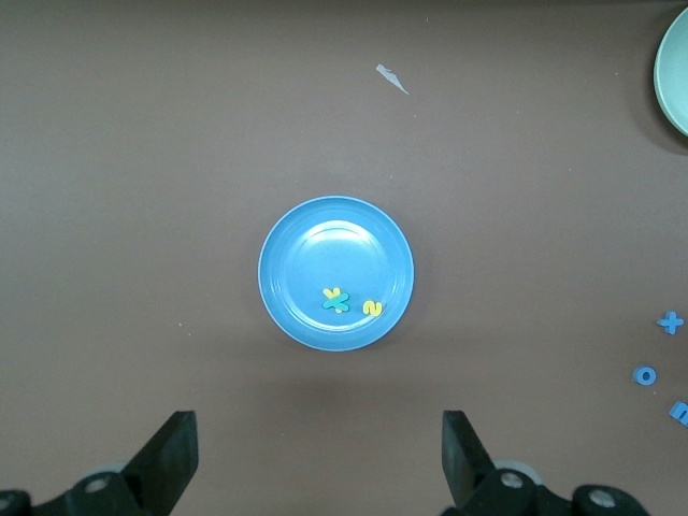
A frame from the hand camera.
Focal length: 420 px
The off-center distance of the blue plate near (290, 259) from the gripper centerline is 6.4 centimetres to the left.
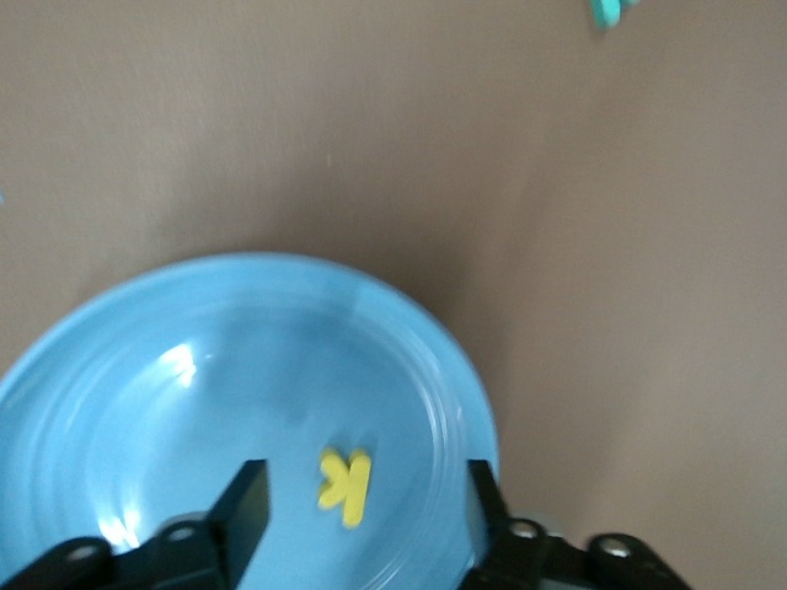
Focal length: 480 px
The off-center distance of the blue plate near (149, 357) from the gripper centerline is 8.4 centimetres to the left.
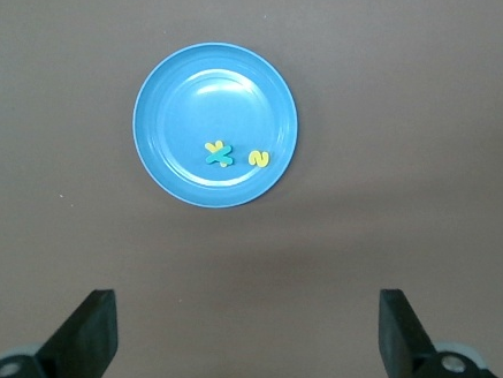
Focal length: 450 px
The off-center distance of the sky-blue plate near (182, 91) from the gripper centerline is 10.7 centimetres to the left.
